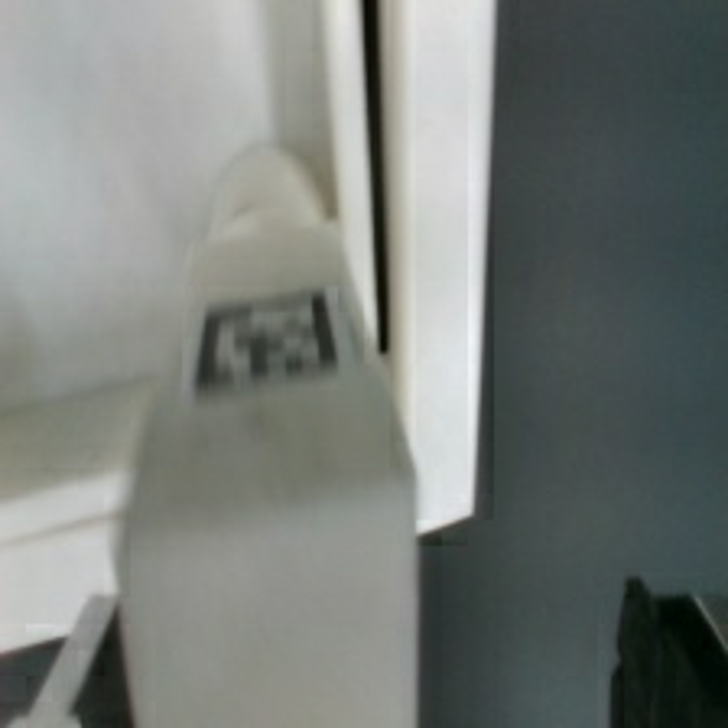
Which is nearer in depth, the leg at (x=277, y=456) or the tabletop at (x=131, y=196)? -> leg
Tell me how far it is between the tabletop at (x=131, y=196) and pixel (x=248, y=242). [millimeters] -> 57
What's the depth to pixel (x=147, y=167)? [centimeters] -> 13.5
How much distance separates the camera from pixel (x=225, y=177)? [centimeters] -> 13.8
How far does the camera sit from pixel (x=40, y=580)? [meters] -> 0.134
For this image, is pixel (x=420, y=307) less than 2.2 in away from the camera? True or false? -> false
